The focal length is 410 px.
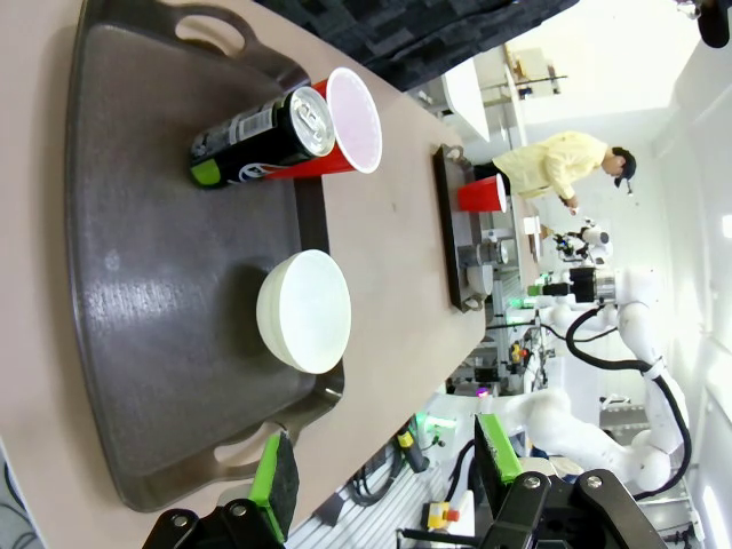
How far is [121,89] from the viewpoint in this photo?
0.857ft

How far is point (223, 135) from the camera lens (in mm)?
297

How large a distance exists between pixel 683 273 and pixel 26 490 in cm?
471.2

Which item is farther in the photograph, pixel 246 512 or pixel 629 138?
pixel 629 138

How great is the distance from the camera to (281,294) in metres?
0.339

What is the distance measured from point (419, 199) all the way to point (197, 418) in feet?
1.924

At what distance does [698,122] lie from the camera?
265.8cm

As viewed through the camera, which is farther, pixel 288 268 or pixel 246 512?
pixel 288 268

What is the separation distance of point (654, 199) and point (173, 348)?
4.657m

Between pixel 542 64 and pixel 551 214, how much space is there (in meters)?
1.514

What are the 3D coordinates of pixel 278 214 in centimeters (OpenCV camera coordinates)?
(-8.4, -7.4, 43.4)

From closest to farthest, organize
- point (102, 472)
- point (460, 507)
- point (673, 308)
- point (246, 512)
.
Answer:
point (246, 512)
point (102, 472)
point (460, 507)
point (673, 308)

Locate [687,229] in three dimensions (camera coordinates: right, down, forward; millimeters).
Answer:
(3252, -533, 3131)

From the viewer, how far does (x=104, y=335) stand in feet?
0.832

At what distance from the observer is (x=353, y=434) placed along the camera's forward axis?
1.692 ft

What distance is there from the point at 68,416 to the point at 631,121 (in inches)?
177.70

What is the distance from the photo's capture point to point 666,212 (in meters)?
3.476

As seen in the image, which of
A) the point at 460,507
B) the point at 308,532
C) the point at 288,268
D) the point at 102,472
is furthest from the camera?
the point at 460,507

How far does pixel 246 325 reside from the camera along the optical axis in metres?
0.382

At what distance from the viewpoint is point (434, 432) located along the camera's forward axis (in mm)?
1079

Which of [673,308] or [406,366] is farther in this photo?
[673,308]

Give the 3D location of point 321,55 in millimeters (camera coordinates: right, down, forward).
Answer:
(-49, -320, 522)

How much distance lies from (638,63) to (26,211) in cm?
428.2
